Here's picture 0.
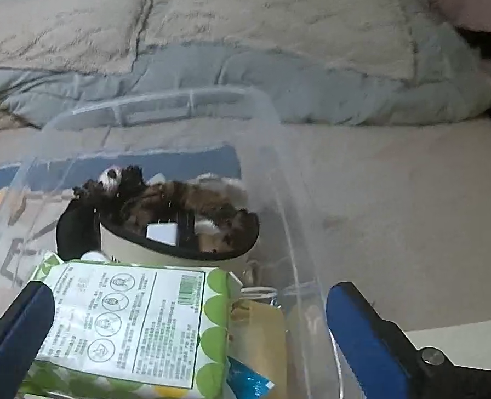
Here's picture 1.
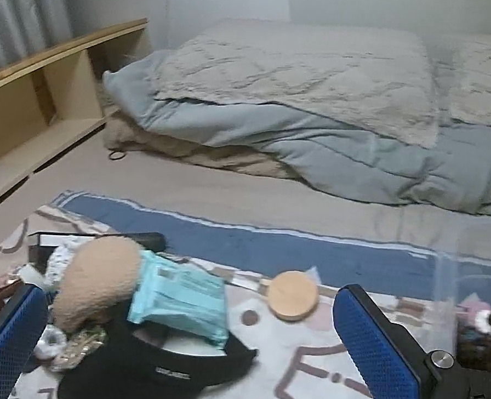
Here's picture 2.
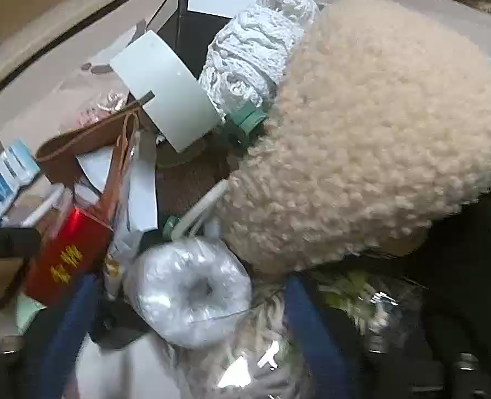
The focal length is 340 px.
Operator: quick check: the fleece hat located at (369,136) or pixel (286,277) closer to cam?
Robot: fleece hat located at (369,136)
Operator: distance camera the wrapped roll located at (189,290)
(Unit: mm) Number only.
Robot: 118
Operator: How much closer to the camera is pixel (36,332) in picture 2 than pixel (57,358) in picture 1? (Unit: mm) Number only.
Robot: 265
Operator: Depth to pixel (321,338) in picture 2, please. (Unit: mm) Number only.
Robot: 87
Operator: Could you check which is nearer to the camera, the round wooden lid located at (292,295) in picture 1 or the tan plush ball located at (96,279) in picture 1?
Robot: tan plush ball
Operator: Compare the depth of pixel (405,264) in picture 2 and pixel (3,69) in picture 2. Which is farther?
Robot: pixel (3,69) in picture 2
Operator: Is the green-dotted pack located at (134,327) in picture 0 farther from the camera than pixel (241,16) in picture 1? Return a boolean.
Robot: false
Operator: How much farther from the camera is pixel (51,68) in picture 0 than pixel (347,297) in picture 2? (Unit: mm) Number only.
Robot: 525
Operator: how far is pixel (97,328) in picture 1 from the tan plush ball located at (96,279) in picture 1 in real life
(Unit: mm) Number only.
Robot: 63
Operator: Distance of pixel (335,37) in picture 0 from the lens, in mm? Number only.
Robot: 729
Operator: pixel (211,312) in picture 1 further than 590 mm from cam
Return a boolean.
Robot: false
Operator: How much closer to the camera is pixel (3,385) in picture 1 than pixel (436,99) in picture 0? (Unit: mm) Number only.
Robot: 663
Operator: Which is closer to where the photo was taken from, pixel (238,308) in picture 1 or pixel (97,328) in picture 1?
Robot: pixel (97,328) in picture 1
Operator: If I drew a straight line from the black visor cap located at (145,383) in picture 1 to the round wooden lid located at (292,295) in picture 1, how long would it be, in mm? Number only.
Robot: 210
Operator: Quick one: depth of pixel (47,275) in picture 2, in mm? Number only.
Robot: 141
